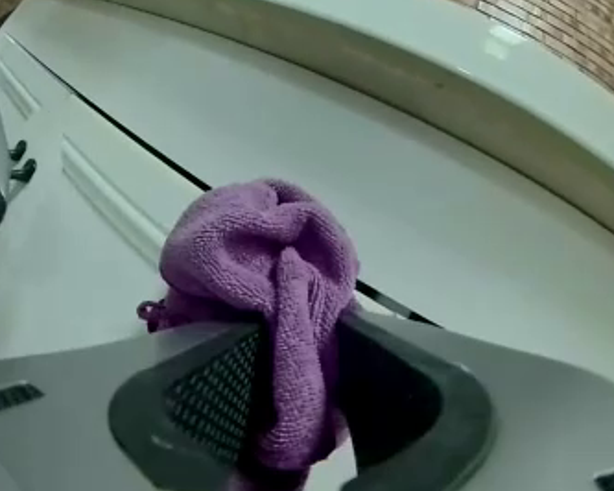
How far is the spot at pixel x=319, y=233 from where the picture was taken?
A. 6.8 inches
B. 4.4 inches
B
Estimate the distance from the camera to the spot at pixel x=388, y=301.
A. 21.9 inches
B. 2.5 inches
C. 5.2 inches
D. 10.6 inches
C
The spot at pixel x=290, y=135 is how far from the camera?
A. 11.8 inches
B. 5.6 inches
B
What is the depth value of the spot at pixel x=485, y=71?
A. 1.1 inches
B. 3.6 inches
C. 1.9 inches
B
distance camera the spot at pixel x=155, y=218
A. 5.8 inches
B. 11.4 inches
A
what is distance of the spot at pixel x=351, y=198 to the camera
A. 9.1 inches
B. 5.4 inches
B
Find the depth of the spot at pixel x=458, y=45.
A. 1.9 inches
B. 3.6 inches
B
